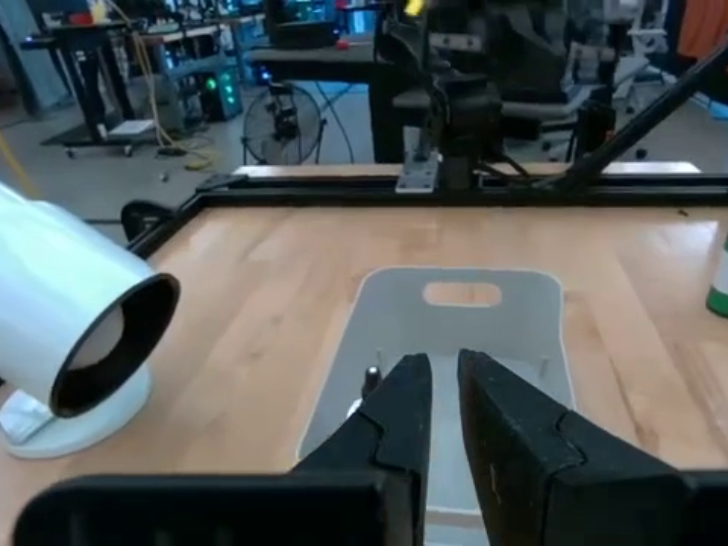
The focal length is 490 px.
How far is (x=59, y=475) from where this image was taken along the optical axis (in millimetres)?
336

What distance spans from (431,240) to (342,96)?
120.88 inches

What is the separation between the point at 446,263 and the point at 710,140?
3566mm

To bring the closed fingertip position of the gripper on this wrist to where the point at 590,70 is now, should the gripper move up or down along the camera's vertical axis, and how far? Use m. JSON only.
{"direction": "up", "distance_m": 0.210}

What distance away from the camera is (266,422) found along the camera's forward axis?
359mm

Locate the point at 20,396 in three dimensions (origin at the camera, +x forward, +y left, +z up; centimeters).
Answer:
(38.4, 26.0, -9.4)

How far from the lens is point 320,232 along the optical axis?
625 mm

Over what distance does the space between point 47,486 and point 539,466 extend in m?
0.38

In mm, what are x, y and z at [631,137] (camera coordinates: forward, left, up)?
(595, -336, 170)

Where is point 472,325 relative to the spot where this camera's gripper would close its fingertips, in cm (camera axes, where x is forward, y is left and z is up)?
(27.1, -6.8, -2.1)

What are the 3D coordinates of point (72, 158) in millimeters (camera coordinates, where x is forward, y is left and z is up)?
(3933, 2256, 887)

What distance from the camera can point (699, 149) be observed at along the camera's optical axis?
302.6cm

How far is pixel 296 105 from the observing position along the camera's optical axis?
341.3 centimetres

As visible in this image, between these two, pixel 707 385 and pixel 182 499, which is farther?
pixel 707 385

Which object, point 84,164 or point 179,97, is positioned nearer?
point 84,164

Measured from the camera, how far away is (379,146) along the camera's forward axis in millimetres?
1105

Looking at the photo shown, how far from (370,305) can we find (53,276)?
197 millimetres

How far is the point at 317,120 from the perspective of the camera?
3.40 m

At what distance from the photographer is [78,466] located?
1.119ft

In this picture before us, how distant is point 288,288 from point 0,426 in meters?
0.26

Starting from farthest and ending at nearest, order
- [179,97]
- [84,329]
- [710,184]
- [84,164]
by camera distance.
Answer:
1. [179,97]
2. [84,164]
3. [710,184]
4. [84,329]

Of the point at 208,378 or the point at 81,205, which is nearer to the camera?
the point at 208,378

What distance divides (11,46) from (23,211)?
5493 mm

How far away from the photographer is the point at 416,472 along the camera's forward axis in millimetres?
60

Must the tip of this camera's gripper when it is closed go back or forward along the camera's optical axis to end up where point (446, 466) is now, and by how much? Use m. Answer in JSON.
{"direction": "forward", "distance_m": 0.197}

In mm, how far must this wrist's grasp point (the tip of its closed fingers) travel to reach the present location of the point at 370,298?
249

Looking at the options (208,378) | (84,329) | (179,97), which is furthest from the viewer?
(179,97)
